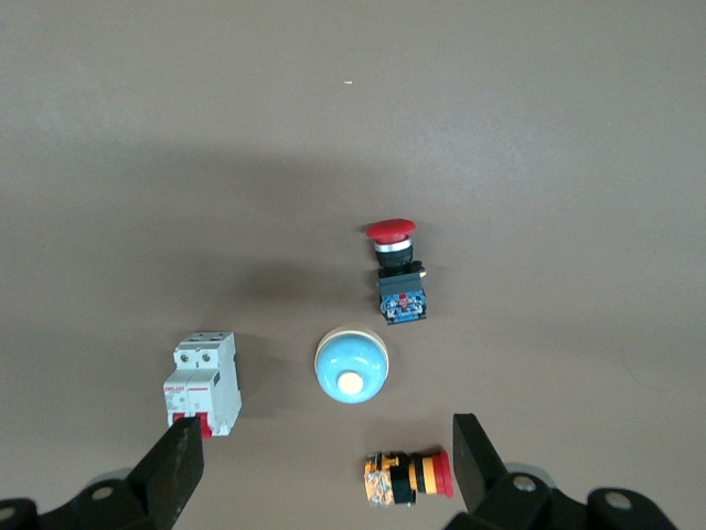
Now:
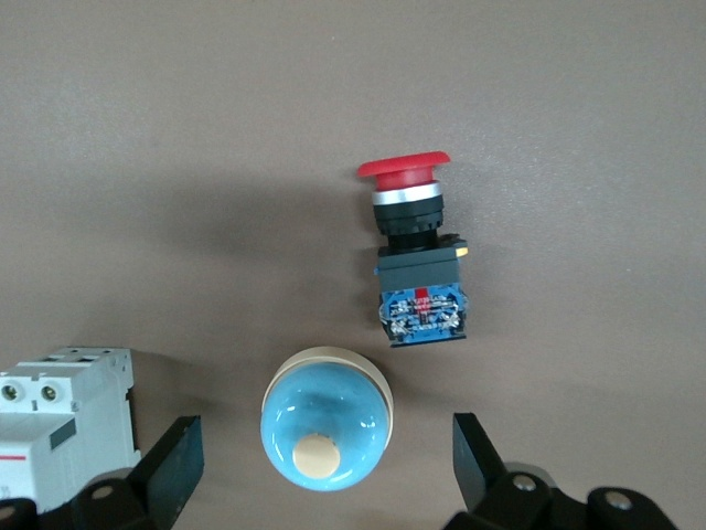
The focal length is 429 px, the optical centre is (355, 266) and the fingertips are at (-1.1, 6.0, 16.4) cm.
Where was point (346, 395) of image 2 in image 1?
[363, 351]
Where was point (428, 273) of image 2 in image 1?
[405, 286]
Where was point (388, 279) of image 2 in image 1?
[385, 290]
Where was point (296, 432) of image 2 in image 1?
[338, 372]
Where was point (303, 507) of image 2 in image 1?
[338, 417]
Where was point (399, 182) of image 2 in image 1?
[389, 241]
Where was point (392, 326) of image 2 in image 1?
[387, 313]
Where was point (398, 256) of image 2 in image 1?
[389, 278]
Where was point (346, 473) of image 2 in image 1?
[366, 391]
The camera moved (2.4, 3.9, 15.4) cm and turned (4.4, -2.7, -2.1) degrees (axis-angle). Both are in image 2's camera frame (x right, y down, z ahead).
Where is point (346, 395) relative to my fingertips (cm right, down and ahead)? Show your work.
Match in image 1: (363, 351)
Lens distortion: small
With the camera's turn undone = (363, 351) rotated by (-4.4, 2.7, 2.1) degrees = (380, 387)
Disparity in x = 380 − 346 = 34 px
Pixels from centre = 380 − 355 = 25 px
Depth = (focal length × move right − pixels from centre × move ahead) / disparity = (429 × 2.4 − 25 × 15.4) / 34 = (1029.6 − 385) / 34 = 644.6 / 34 = 19.0 cm
Right of the camera = (x − centre x) × depth / focal length = (346 − 355) × 19.0 / 429 = -0.4 cm
Down from the camera = (y − centre y) × depth / focal length = (395 − 266) × 19.0 / 429 = 5.7 cm
From the fingertips = (right, down, depth) − fingertips = (-0.4, 5.7, 19.0) − (-1.1, 6.0, 16.4) = (0.7, -0.3, 2.6) cm
Would closing now pinch that exact spot? no
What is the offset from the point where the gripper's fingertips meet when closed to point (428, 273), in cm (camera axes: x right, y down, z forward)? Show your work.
Match in image 1: (405, 286)
Lens distortion: small
With the camera's turn undone = (405, 286) rotated by (-4.4, 2.7, 2.1) degrees = (425, 322)
Disparity in y = 322 − 273 = 49 px
Pixels from centre = 322 − 266 = 56 px
Depth = (focal length × move down − pixels from centre × move ahead) / disparity = (429 × 3.9 − 56 × 15.4) / 49 = (1673.1 − 862.4) / 49 = 810.7 / 49 = 16.5 cm
Right of the camera = (x − centre x) × depth / focal length = (428 − 355) × 16.5 / 429 = 2.8 cm
Down from the camera = (y − centre y) × depth / focal length = (273 − 266) × 16.5 / 429 = 0.3 cm
From the fingertips = (right, down, depth) − fingertips = (2.8, 0.3, 16.5) − (-1.1, 6.0, 16.4) = (3.9, -5.7, 0.1) cm
Would closing now pinch that exact spot? no
